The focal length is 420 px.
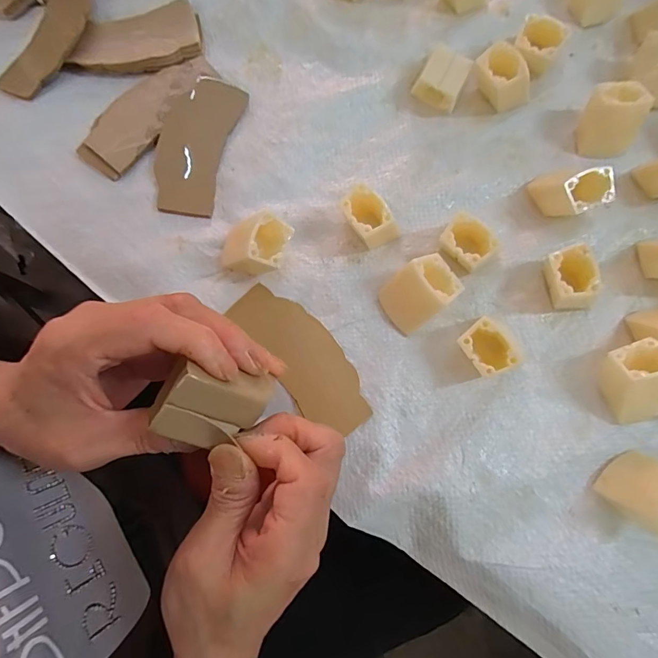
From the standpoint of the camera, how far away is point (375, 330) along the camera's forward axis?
29.3cm

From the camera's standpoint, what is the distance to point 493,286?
302 mm

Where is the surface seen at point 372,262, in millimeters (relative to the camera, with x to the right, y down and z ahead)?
(31, -47, 307)

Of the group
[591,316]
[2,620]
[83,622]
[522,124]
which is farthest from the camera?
[522,124]

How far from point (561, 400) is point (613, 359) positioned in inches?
1.56

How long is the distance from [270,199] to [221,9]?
17.8 centimetres

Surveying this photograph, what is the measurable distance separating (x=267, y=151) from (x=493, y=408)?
0.247 metres

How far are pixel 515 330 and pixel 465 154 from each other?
0.141 m

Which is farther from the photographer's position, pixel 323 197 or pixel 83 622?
pixel 323 197

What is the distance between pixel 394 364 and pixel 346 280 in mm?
68

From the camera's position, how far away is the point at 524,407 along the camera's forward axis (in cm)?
27.9

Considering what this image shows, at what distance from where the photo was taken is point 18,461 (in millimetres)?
223

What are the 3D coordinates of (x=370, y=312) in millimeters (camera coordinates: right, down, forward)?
(29, -11, 297)

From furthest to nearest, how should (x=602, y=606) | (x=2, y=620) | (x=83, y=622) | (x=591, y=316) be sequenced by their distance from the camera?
1. (x=591, y=316)
2. (x=602, y=606)
3. (x=83, y=622)
4. (x=2, y=620)

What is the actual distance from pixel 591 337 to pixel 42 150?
421 mm

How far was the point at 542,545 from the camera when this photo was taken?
0.257 m

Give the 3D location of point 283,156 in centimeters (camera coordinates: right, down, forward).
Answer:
(-3.4, -13.0, 32.4)

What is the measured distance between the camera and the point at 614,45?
0.370 meters

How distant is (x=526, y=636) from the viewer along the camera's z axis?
0.271m

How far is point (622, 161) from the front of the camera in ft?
1.115

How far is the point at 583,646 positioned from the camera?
0.811 ft

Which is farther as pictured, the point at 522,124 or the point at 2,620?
the point at 522,124

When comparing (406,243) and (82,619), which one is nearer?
(82,619)
